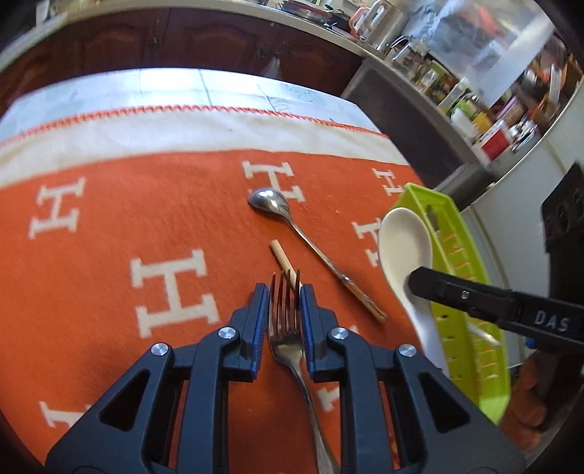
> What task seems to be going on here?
Cutlery seems to be getting picked up from the table.
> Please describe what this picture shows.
A black gripper reaches over a patterned orange cloth with cutlery on it, with a green container, another black device and a cluttered counter in view.
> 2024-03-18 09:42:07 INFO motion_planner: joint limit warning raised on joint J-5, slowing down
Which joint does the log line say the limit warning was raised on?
Joint J-5
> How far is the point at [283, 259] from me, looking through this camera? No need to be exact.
0.15 m.
